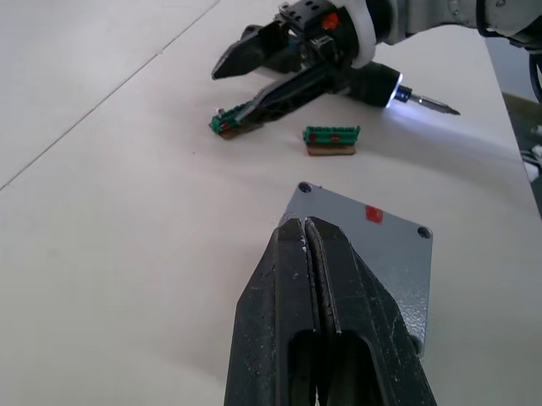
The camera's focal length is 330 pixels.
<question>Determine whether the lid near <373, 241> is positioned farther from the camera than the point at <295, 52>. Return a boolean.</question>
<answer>false</answer>
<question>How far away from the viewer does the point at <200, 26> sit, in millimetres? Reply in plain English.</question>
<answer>The point at <200, 26> sits 371 millimetres from the camera.</answer>
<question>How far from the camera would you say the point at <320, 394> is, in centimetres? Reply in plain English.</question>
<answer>From the lens, the point at <320, 394> is about 6.2 centimetres away.</answer>
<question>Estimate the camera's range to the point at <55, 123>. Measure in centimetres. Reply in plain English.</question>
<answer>The point at <55, 123> appears at a camera distance of 24.8 centimetres.</answer>
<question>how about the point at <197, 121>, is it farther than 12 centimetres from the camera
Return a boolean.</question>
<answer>true</answer>
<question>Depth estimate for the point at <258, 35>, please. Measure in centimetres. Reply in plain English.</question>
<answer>In this image, the depth of the point at <258, 35> is roughly 27.3 centimetres.</answer>
